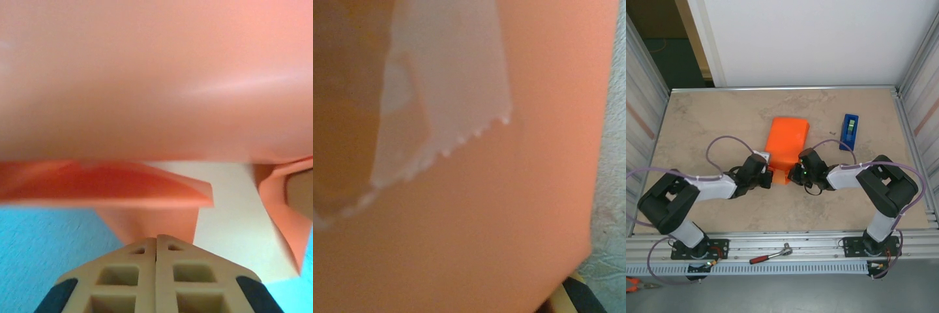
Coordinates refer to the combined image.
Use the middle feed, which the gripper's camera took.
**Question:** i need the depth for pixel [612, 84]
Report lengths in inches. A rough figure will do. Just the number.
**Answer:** 2

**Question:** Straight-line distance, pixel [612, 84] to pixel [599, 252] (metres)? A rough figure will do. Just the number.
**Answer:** 0.04

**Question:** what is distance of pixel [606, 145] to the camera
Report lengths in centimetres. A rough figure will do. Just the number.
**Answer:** 6

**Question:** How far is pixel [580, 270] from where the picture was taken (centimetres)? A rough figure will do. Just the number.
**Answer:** 7

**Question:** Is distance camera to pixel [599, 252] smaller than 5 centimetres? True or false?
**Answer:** false

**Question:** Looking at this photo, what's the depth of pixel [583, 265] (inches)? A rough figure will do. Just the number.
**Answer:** 3

